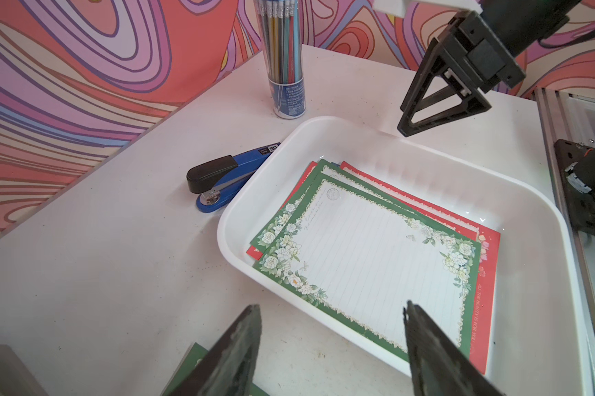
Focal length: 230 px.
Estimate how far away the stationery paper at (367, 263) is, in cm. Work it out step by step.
Real size ≈ 25.0 cm
Edges: (286, 225), (472, 314)
Size in pixels = √((472 - 286)² + (314 - 225)²) = 206 px
Depth = focal length × real size / size in pixels = 230 × 25.0 / 206 = 27.9 cm
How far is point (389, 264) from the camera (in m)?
0.299
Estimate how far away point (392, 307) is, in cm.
26.8
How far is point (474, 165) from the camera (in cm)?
31.0
